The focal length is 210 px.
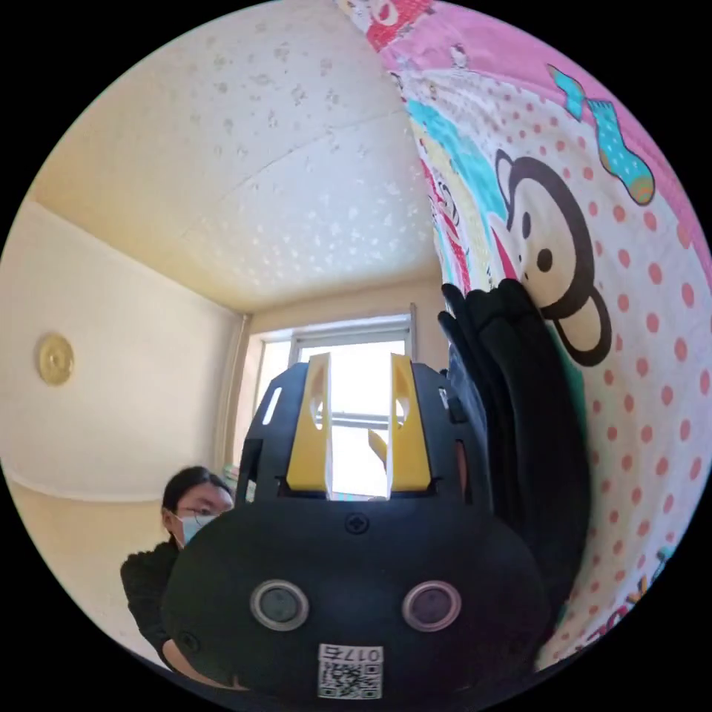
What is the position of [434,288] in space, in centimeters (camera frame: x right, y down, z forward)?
(58.5, -57.3, 144.5)

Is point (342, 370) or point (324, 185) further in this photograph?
point (342, 370)

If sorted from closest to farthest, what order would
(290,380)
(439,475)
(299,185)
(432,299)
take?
(439,475)
(290,380)
(299,185)
(432,299)

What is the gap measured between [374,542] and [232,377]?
9.026 feet

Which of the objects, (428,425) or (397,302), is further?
(397,302)

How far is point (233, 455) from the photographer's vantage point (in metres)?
2.238

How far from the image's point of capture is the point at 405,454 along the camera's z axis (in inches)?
2.67

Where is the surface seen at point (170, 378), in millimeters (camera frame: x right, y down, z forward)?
(-1914, 143, 1625)

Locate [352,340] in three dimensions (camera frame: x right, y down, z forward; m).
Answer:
(-0.039, -0.217, 1.870)

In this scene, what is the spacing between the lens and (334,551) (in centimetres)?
3.8

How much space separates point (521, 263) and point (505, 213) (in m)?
0.057

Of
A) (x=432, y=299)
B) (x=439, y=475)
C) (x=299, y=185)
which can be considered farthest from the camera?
(x=432, y=299)

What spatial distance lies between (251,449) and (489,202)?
30.2 cm

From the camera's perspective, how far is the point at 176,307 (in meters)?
1.575

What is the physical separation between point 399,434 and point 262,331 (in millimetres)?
2428

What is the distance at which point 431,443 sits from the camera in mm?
70

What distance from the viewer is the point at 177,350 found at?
5.469 feet

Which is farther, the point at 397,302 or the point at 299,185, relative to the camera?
the point at 397,302

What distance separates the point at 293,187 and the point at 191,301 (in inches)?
68.48

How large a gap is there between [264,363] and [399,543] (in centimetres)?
274.1

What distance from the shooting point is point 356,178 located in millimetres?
711

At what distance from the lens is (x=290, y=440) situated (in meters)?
0.072

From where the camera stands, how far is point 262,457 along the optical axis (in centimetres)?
6.6
